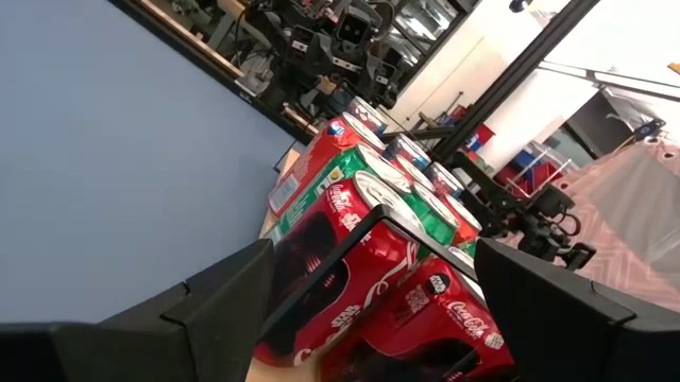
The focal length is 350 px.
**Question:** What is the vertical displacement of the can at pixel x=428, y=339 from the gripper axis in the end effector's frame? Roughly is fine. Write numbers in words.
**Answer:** Down: eighty-seven millimetres

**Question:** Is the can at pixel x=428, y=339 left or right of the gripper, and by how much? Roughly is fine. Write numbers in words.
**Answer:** Right: thirty-eight millimetres

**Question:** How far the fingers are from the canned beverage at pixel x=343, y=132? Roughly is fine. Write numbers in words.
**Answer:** Two hundred ten millimetres

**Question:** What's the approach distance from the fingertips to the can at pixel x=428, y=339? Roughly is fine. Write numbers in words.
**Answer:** Fifty-eight millimetres

